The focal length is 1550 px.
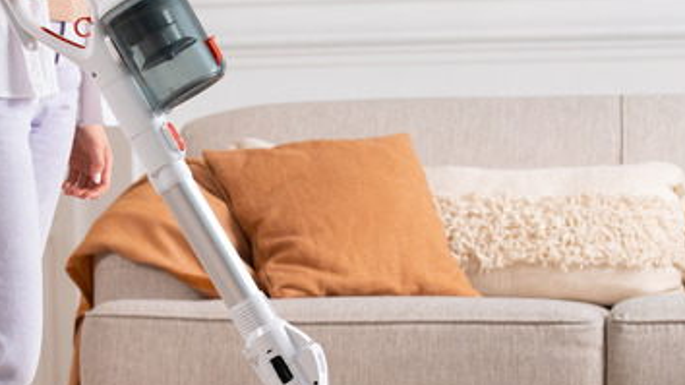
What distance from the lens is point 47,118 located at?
5.34 ft

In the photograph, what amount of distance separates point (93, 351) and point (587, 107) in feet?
3.74

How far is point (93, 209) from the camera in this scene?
3.58m

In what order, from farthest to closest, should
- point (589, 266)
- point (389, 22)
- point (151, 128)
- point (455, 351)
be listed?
1. point (389, 22)
2. point (589, 266)
3. point (455, 351)
4. point (151, 128)

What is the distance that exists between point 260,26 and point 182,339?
1541 millimetres

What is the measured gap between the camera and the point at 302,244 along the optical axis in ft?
8.14

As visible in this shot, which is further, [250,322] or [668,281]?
[668,281]

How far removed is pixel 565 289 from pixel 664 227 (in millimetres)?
193

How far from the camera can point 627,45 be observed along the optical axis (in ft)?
11.8

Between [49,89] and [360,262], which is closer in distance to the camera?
[49,89]

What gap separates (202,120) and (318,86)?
642 mm

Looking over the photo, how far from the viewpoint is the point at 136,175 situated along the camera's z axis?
357cm

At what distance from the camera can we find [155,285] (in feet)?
7.79

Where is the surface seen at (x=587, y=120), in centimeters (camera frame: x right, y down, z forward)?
(44, -13, 290)

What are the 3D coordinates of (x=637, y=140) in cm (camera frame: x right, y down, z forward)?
(53, -9, 287)

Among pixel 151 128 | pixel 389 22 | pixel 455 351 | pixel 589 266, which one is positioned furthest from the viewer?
pixel 389 22

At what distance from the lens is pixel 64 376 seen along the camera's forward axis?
3612 millimetres

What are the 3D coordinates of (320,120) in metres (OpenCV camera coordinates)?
(-0.04, -0.13, 2.92)

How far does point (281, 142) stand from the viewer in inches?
113

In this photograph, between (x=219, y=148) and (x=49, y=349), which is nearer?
(x=219, y=148)

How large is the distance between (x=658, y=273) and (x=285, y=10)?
4.35 feet

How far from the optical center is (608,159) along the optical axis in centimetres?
286

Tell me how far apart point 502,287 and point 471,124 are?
1.36 feet
